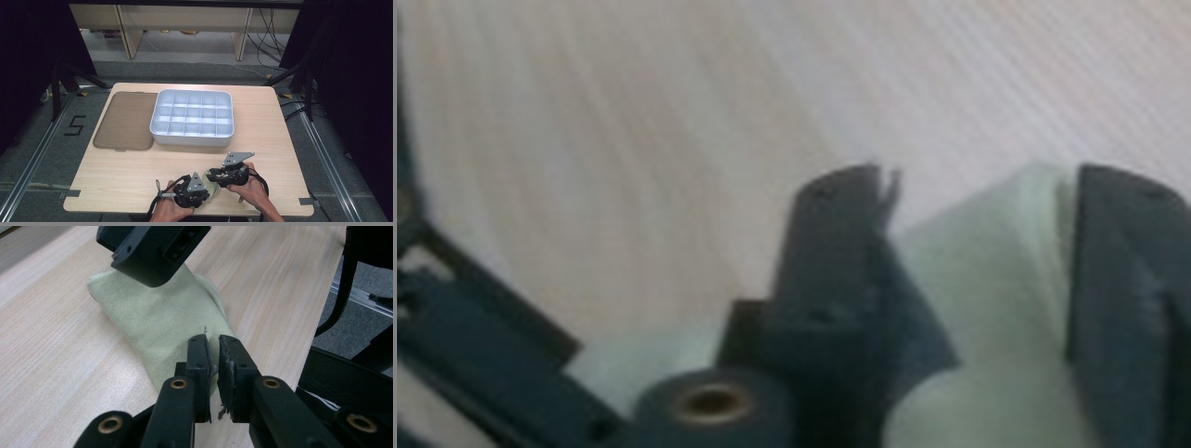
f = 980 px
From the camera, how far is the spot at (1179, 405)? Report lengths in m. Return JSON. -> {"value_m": 0.07}
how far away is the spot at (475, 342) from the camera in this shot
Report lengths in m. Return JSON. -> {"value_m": 0.12}
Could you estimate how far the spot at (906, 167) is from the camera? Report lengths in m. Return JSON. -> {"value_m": 0.17}
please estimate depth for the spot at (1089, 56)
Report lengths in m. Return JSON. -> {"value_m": 0.17}
